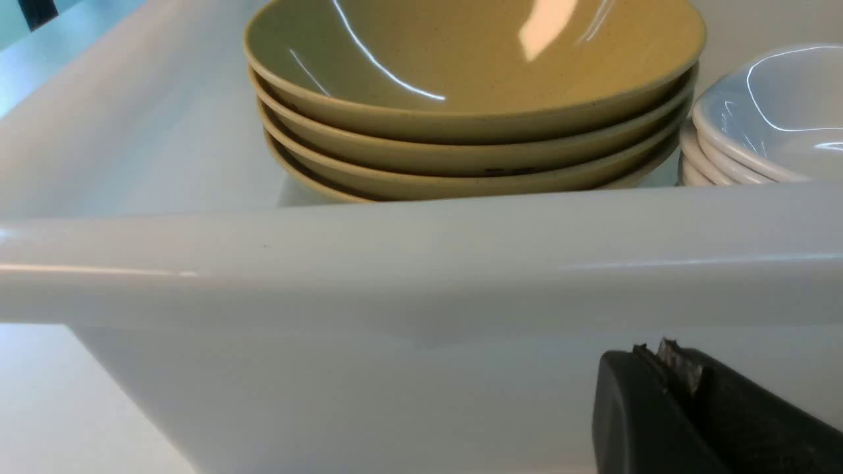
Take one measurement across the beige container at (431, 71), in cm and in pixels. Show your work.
Real size ~ 17.1 cm
Opposite edges: (257, 72), (683, 72)
Apparent size = 683 - 257 = 426 px
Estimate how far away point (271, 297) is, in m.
0.143
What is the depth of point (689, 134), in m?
0.240
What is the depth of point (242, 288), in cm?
14.3
